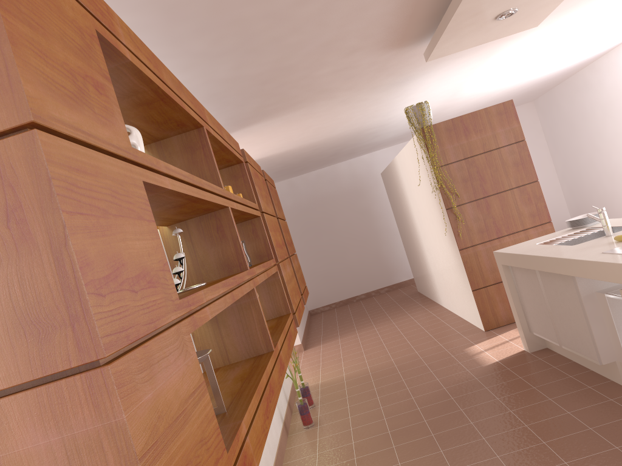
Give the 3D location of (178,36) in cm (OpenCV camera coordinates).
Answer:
(-67, -100, 274)

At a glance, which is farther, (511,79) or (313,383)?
(511,79)

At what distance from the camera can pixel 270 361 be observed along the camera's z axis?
6.54 feet

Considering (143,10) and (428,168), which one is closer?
(143,10)

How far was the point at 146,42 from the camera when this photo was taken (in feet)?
8.84

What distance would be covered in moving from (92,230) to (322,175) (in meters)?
9.06

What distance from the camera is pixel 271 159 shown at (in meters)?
7.23

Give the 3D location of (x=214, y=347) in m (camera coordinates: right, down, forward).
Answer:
(-0.39, 0.46, 2.17)

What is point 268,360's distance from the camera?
1.99m

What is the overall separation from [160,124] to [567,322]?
266 centimetres

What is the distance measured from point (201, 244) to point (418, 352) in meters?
3.39

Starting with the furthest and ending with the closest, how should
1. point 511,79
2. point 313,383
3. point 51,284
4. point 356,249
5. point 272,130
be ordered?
point 356,249
point 511,79
point 272,130
point 313,383
point 51,284

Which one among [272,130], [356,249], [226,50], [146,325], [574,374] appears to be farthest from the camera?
[356,249]

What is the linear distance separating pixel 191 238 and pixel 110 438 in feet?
4.84

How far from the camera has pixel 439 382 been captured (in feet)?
13.2

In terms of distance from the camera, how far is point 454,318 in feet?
19.6

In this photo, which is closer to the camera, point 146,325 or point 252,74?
point 146,325

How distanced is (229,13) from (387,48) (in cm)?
168

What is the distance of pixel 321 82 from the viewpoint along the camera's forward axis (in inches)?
171

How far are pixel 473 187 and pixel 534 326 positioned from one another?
1593 mm

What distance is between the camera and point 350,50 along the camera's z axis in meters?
3.78

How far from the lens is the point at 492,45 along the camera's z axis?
4.90 m

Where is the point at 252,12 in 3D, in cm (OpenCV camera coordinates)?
(-29, -112, 273)
